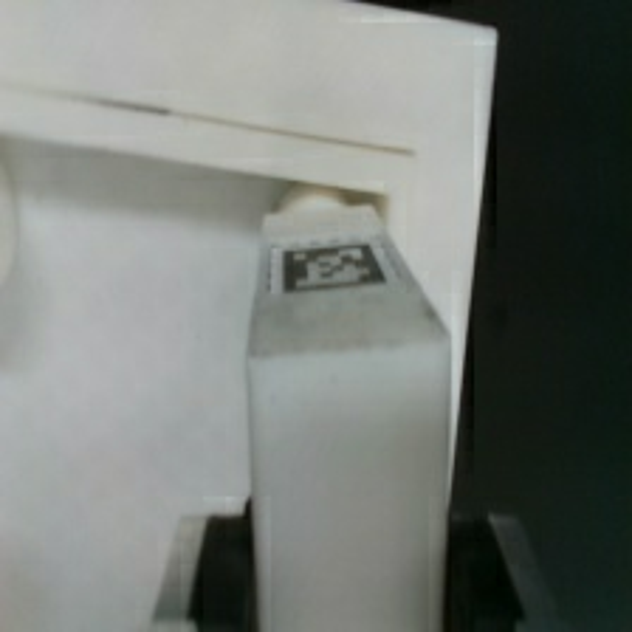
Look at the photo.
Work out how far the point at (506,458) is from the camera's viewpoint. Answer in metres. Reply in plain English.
The point at (506,458) lies at roughly 0.177 m from the camera.

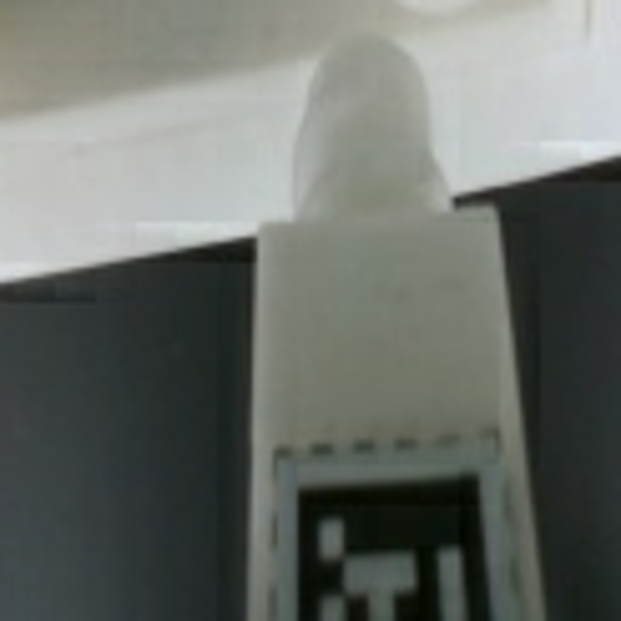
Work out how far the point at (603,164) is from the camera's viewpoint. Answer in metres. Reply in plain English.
The point at (603,164) lies at roughly 0.205 m from the camera.

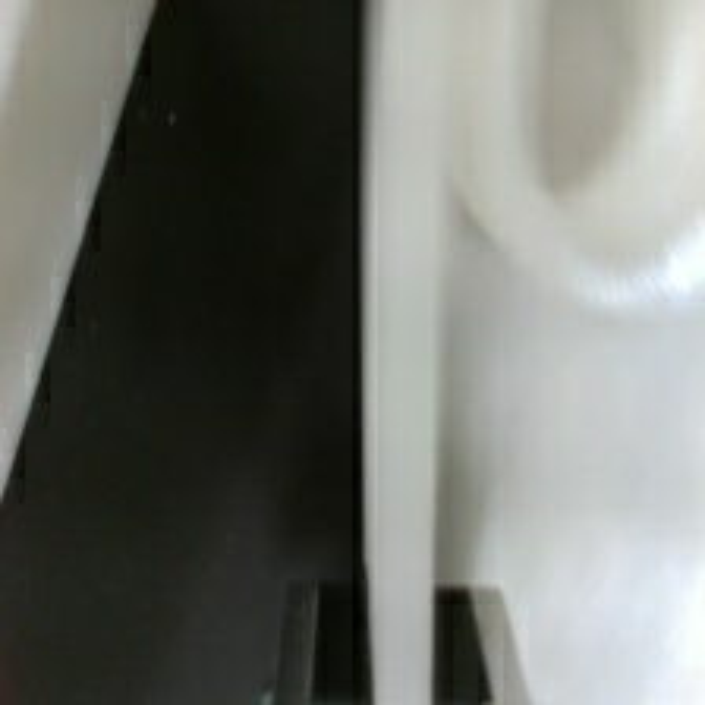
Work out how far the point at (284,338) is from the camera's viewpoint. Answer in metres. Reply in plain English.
The point at (284,338) lies at roughly 0.084 m from the camera.

